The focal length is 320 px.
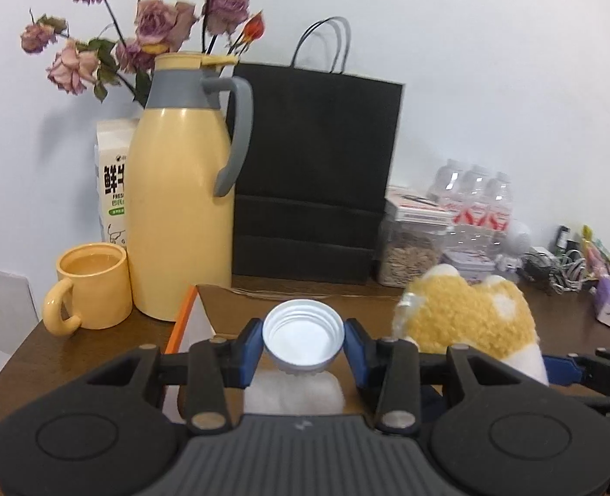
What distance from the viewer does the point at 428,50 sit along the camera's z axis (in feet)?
1.638

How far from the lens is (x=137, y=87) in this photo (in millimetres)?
389

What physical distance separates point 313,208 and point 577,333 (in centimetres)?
55.1

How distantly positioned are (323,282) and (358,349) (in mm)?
413

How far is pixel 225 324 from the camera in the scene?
1.156 ft

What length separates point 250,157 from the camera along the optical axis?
1.515 feet

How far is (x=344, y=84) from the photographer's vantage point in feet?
1.399

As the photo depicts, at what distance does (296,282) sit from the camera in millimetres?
521

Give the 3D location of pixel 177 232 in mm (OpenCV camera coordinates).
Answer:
(-139, -17, 335)

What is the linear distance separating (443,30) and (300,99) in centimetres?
34.5

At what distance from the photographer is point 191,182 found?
0.322 meters

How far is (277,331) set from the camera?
137 mm

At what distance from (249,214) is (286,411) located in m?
0.344

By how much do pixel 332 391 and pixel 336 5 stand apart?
590 millimetres

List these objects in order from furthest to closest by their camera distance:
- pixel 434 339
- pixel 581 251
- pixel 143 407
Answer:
pixel 581 251, pixel 434 339, pixel 143 407

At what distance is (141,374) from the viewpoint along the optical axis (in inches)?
3.03

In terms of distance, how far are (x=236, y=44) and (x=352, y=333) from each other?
31.9 centimetres

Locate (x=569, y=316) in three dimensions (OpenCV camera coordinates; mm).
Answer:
(544, 141, 493)

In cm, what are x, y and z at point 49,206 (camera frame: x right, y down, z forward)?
(-57.3, -9.3, 55.6)

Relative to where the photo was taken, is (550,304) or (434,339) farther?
(550,304)

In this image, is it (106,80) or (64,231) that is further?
(64,231)

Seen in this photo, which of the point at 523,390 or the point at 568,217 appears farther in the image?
the point at 568,217

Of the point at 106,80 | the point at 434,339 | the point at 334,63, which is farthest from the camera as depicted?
the point at 334,63
